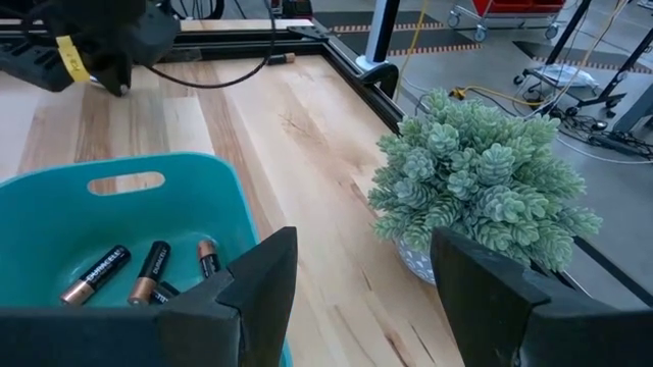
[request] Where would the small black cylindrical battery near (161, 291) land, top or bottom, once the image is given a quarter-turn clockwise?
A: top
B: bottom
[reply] A
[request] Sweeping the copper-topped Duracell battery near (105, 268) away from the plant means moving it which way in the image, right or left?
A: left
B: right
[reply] A
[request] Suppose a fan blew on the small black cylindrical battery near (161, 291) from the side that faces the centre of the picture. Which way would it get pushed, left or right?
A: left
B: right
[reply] A
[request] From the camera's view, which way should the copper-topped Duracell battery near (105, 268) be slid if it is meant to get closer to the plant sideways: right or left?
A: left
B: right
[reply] B
